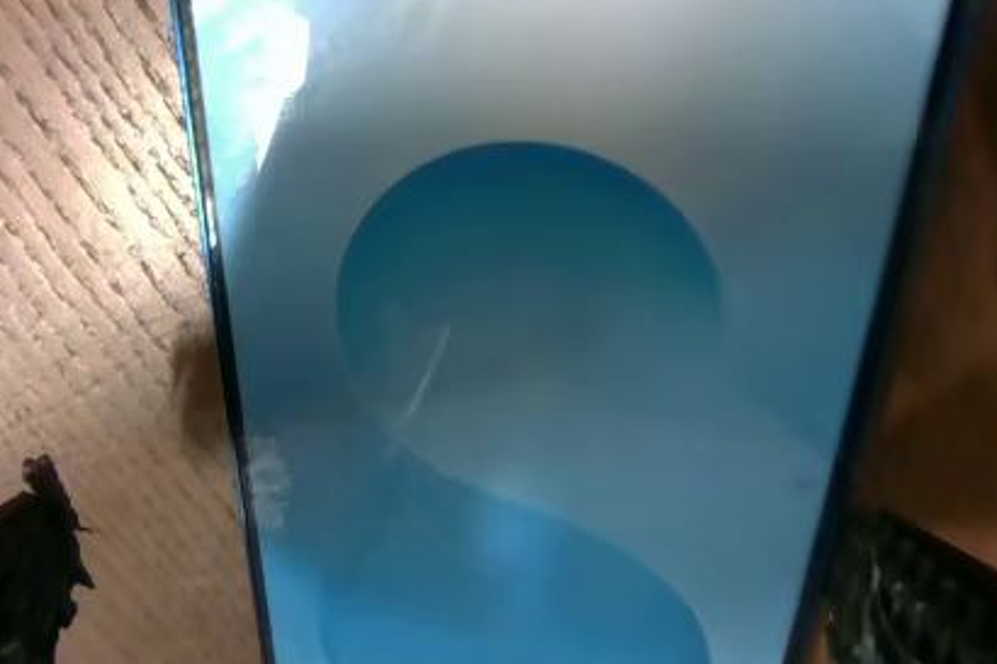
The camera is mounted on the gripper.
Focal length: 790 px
- gripper centering move for the phone seen at (572, 62): 1 cm right and 6 cm up
- jaw tips to the phone seen at (572, 62) forward along the approach axis: 1 cm
